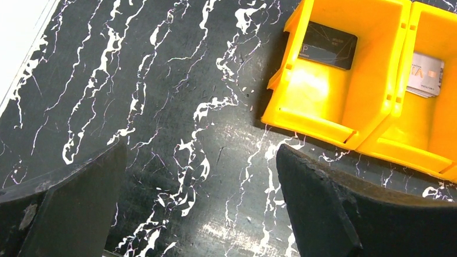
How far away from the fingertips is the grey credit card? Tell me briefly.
My estimate: 0.299 metres.

